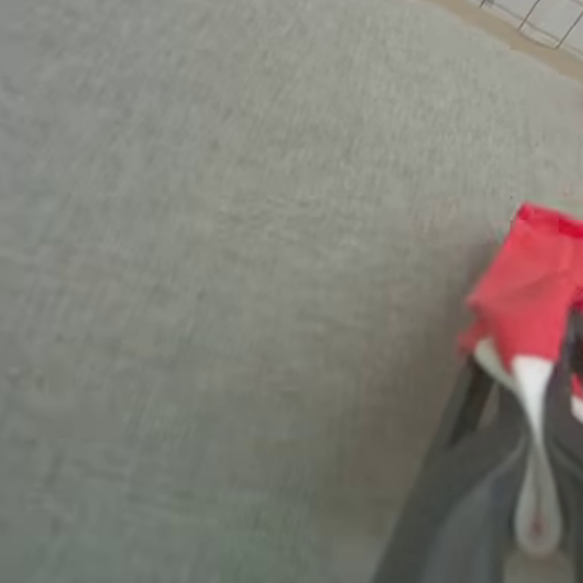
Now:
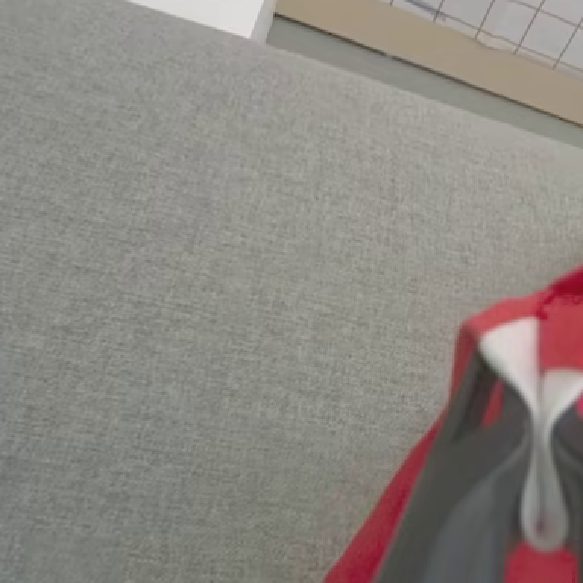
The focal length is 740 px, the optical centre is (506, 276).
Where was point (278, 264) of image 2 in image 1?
[429, 190]
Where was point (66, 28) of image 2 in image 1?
out of view
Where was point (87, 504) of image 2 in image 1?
[259, 404]
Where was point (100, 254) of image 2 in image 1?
[261, 152]
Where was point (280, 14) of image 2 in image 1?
out of view
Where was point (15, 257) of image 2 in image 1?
[178, 141]
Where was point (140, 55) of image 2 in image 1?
out of view
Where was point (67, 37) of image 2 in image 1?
out of view
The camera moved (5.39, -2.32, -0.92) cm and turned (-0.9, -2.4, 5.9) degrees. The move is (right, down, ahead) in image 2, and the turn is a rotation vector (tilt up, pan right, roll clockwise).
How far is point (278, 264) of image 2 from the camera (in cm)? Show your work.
Same point in image 1: (429, 190)
Lens distortion: small
Corrected for the turn = (429, 190) rotated by (0.9, 2.4, -5.9) degrees = (451, 185)
Shift in x = 451 - 278 = 173 px
Pixels from centre = 451 - 506 = -55 px
Depth = (focal length × move right - pixels from centre × move ahead) / shift = (740 × 5.39 - (-55) × (-0.92)) / 173 = (3988.6 - 50.6) / 173 = 3938 / 173 = 22.8 cm
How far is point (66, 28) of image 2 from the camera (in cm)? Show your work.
Same point in image 1: out of view, so can't triangulate
Depth by eye ≈ 25.2 cm
